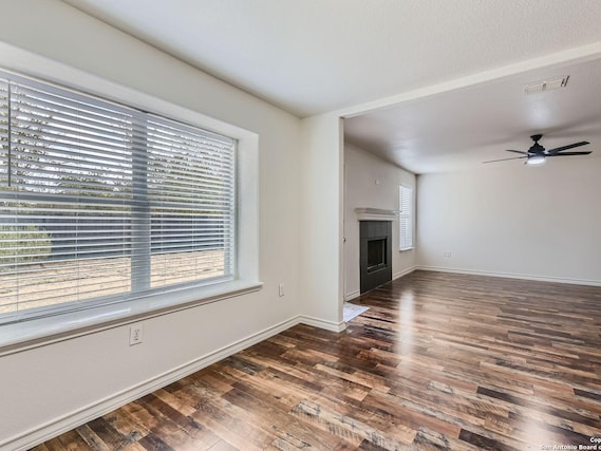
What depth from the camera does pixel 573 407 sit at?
1.88 metres

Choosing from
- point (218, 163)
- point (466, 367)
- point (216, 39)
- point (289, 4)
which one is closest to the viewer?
point (289, 4)

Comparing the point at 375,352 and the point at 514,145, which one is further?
the point at 514,145

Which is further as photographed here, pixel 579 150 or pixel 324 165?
pixel 579 150

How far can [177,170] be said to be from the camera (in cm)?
248

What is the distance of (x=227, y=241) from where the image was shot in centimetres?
299

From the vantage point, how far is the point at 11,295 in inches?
65.2

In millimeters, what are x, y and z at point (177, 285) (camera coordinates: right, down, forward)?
(-1039, 510, 2502)

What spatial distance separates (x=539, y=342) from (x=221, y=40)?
3.86 meters

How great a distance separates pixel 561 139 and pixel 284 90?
431cm

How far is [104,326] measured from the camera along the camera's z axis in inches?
72.0

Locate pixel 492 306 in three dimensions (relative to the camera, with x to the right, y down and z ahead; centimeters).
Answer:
(269, 114, 414)

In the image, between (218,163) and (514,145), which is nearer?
(218,163)

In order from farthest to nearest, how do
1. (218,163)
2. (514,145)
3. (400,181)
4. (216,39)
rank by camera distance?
(400,181), (514,145), (218,163), (216,39)

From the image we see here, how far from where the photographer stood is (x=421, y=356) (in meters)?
2.61

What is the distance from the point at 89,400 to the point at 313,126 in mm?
3053

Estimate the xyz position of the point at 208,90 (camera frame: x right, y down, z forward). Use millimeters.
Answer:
(-757, -1113, 2432)

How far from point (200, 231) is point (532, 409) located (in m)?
2.75

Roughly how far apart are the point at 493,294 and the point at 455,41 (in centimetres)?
428

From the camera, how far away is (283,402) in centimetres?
193

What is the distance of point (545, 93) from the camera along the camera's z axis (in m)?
2.78

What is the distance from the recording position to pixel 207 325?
2459 millimetres

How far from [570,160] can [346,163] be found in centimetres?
448
